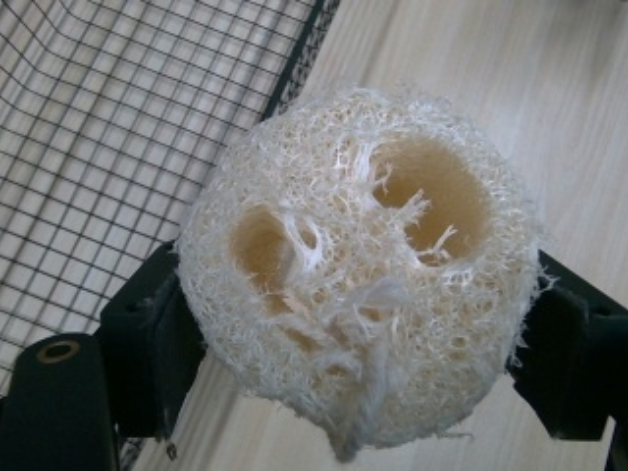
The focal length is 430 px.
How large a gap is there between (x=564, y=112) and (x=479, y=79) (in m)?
0.059

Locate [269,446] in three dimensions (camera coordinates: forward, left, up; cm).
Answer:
(22.6, 2.4, -11.3)

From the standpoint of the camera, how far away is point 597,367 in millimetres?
69

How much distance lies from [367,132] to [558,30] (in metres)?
0.293

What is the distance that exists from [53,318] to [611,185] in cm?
33.8

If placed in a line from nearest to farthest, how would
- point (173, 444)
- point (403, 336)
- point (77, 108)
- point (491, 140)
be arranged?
1. point (403, 336)
2. point (173, 444)
3. point (77, 108)
4. point (491, 140)

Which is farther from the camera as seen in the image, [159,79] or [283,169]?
[159,79]

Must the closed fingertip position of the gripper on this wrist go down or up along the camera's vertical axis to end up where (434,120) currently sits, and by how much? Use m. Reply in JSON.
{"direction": "up", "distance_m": 0.025}

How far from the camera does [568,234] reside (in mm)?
262

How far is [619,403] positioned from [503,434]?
0.651 ft

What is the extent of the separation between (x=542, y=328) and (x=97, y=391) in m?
0.075

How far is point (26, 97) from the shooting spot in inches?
9.42

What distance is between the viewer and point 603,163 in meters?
0.271

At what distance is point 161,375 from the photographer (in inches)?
2.71

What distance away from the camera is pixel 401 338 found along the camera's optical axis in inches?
2.19

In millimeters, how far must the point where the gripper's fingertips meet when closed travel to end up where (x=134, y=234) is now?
162

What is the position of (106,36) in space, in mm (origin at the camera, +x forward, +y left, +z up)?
(249, 123, 119)

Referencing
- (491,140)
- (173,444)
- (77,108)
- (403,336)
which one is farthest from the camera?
(491,140)

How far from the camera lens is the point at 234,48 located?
258mm

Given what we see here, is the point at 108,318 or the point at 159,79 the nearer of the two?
the point at 108,318

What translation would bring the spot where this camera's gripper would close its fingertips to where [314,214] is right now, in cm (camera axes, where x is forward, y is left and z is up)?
(-5.4, 0.7, 1.0)

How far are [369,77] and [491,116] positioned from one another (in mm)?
80

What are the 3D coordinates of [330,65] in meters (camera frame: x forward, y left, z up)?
(0.262, -0.010, 0.105)

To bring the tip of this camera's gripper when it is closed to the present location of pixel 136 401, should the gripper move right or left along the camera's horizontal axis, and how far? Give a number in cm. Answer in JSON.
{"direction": "left", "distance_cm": 3.7}

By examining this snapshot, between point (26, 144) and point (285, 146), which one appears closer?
point (285, 146)

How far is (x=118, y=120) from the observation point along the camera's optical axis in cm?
24.3

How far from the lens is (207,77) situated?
253 mm
